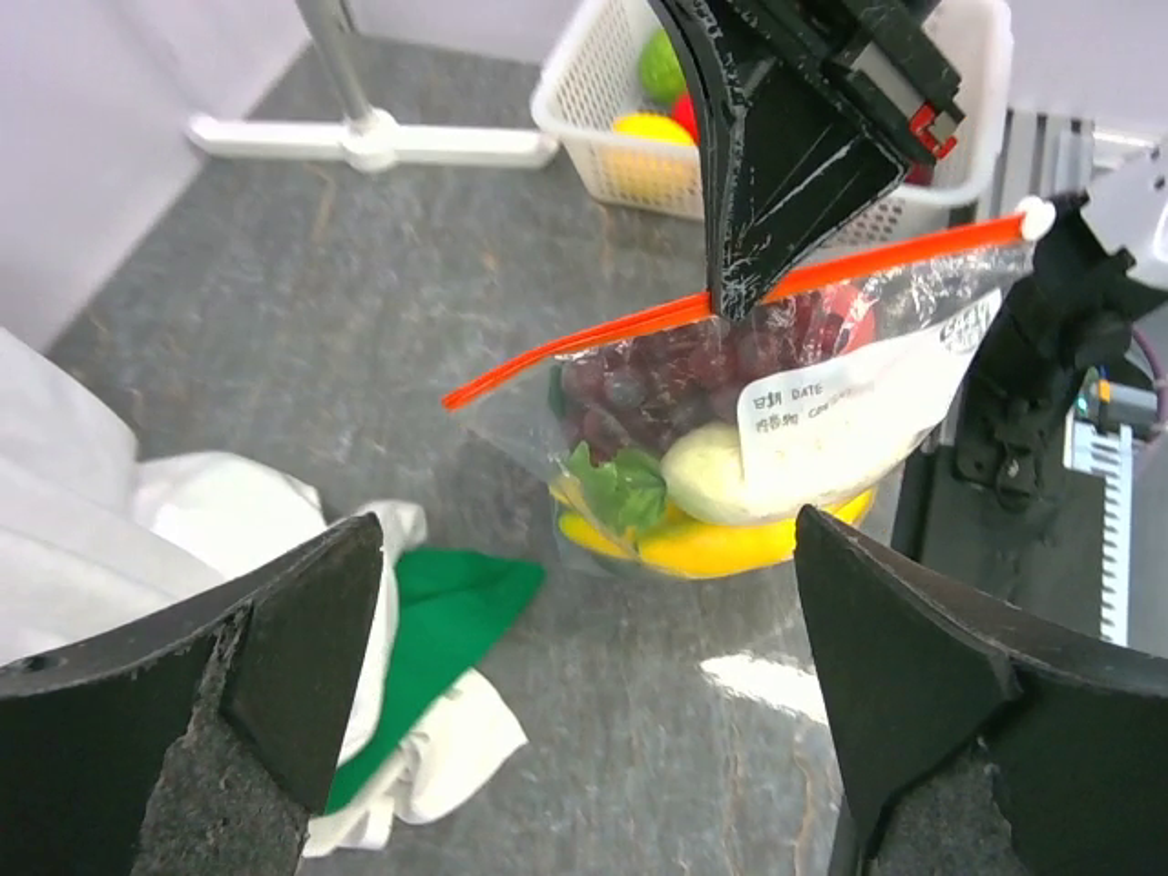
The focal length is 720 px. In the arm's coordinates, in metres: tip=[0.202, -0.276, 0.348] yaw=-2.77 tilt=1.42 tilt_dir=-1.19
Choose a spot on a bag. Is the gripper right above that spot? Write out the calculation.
Bag: at (679, 429)
Going straight down, the gripper lands at: (643, 748)
Gap right in the picture: about 0.026 m
Gap up in the picture: about 0.085 m
Picture right, in the arm's axes = (cos(yaw), sin(yaw)) = (cos(-2.77), sin(-2.77)) = (-0.932, -0.363)
Picture up, in the arm's axes = (-sin(yaw), cos(yaw)) = (0.363, -0.932)
Move = gap right * picture right + gap up * picture up = 0.026 * (-0.932, -0.363) + 0.085 * (0.363, -0.932) = (0.007, -0.089) m
Goal = tip + move = (0.202, -0.276) + (0.007, -0.089) = (0.209, -0.365) m
Length of the move = sqrt(0.007^2 + (-0.089)^2) = 0.089 m
Lined up (within 0.02 m)? 0.089 >= 0.02, so no
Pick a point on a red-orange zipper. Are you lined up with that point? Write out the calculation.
Red-orange zipper: at (995, 232)
Going straight down, the gripper lands at: (643, 748)
Gap right in the picture: about 0.156 m
Gap up in the picture: about 0.154 m
Picture right, in the arm's axes = (cos(yaw), sin(yaw)) = (cos(-2.77), sin(-2.77)) = (-0.932, -0.363)
Picture up, in the arm's axes = (-sin(yaw), cos(yaw)) = (0.363, -0.932)
Move = gap right * picture right + gap up * picture up = 0.156 * (-0.932, -0.363) + 0.154 * (0.363, -0.932) = (-0.089, -0.200) m
Goal = tip + move = (0.202, -0.276) + (-0.089, -0.200) = (0.113, -0.476) m
Length of the move = sqrt((-0.089)^2 + (-0.200)^2) = 0.219 m
Lined up (within 0.02 m)? 0.219 >= 0.02, so no
